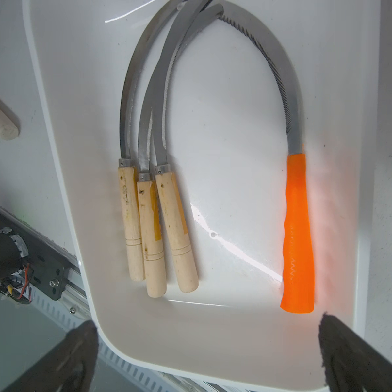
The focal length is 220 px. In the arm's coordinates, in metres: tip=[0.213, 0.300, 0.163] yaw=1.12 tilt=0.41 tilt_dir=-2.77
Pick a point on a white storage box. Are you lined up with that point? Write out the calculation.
White storage box: pixel (238, 101)
Where the gripper would land: (233, 228)
Offset right in the picture ≈ -0.001 m
Offset up in the picture ≈ 0.114 m
Picture right, in the arm's axes = (cos(yaw), sin(yaw)) = (cos(1.12), sin(1.12)) = (0.436, 0.900)
Picture up, in the arm's axes = (-sin(yaw), cos(yaw)) = (-0.900, 0.436)
Move = offset right · picture right + offset up · picture up = -0.001 · (0.436, 0.900) + 0.114 · (-0.900, 0.436) = (-0.103, 0.049) m
Goal = tip + move = (0.213, 0.300) + (-0.103, 0.049) = (0.110, 0.349) m
Length of the move = √((-0.103)² + 0.049²) = 0.114 m
Lined up (within 0.02 m)? 0.114 ≥ 0.02, so no
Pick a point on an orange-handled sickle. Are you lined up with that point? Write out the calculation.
Orange-handled sickle: pixel (297, 230)
Where the gripper would land: (233, 228)
Offset right in the picture ≈ 0.057 m
Offset up in the picture ≈ 0.008 m
Picture right, in the arm's axes = (cos(yaw), sin(yaw)) = (cos(1.12), sin(1.12)) = (0.436, 0.900)
Picture up, in the arm's axes = (-sin(yaw), cos(yaw)) = (-0.900, 0.436)
Move = offset right · picture right + offset up · picture up = 0.057 · (0.436, 0.900) + 0.008 · (-0.900, 0.436) = (0.018, 0.055) m
Goal = tip + move = (0.213, 0.300) + (0.018, 0.055) = (0.231, 0.355) m
Length of the move = √(0.018² + 0.055²) = 0.058 m
Lined up (within 0.02 m)? 0.058 ≥ 0.02, so no
